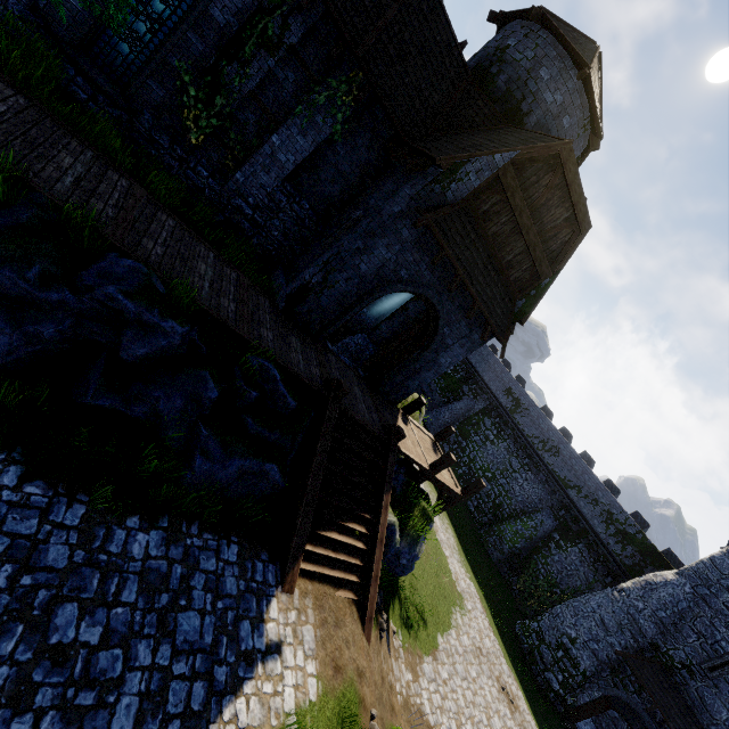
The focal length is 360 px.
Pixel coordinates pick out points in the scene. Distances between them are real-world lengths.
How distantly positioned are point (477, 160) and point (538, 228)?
324cm

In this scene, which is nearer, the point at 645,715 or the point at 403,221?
the point at 403,221

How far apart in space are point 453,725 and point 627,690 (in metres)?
15.0

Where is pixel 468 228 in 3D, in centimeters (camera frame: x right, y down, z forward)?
(296, -387, 1037)

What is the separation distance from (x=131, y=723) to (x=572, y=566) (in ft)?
101

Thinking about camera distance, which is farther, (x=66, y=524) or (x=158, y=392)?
(x=158, y=392)

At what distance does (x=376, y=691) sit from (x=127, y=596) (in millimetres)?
6821

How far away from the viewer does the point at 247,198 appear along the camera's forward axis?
11172mm

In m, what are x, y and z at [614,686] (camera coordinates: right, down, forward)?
(14.01, 18.03, 20.42)

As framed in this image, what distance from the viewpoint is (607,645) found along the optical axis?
21.0 metres

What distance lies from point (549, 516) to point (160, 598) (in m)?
30.6

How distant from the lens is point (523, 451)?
33.2 m

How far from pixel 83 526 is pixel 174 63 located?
1060 centimetres

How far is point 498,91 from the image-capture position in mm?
12273

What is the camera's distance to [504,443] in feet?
114

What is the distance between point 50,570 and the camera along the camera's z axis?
15.0ft

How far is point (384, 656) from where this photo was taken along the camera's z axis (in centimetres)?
1015

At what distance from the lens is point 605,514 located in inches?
1058

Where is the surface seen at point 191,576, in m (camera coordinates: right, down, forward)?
(-2.83, 3.48, 5.97)

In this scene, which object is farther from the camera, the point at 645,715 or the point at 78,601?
the point at 645,715

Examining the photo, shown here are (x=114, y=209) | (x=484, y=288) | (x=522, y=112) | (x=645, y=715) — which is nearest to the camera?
(x=114, y=209)

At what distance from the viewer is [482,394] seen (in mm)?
38812

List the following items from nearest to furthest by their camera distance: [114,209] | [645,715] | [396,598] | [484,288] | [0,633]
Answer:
[0,633], [114,209], [484,288], [396,598], [645,715]
